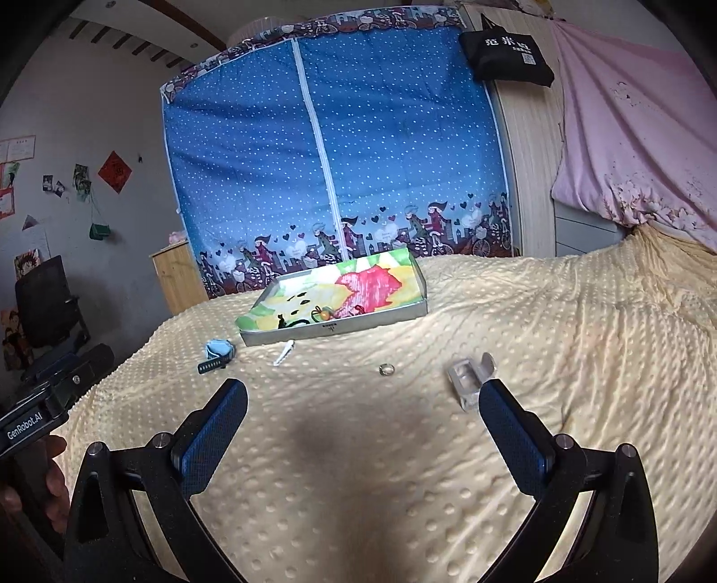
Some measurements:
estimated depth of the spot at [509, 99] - 87.4cm
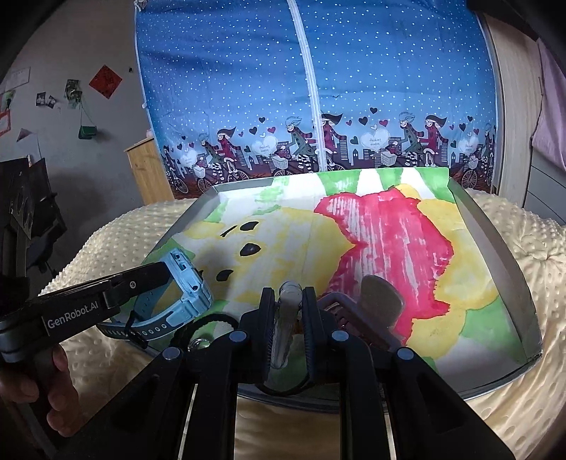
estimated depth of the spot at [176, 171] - 90.1cm
